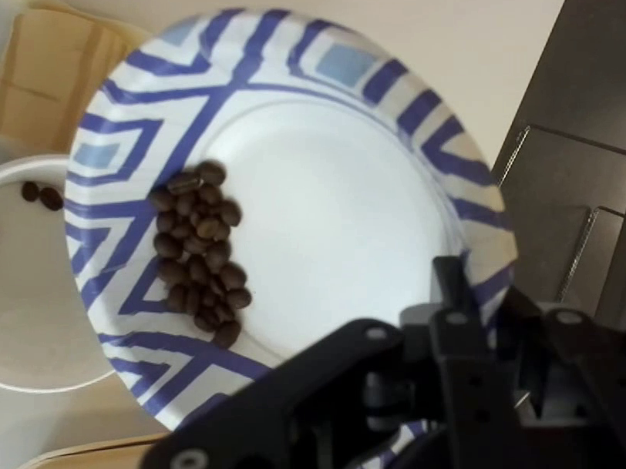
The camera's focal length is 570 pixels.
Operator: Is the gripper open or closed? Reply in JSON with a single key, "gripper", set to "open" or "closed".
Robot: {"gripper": "closed"}
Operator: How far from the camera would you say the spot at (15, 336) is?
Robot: 25.8 cm
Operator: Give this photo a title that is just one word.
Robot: Beans
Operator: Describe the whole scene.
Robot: A black gripper holds the rim of a white paper plate or shallow bowl with a blue geometric pattern, which has a cluster of brown beans that look like coffee beans on one side. To the left is a plain white round container with a couple more beans in it, and a yellowish-tan object sits in the top left corner. A light surface lies underneath, with a dark grey area on the right.
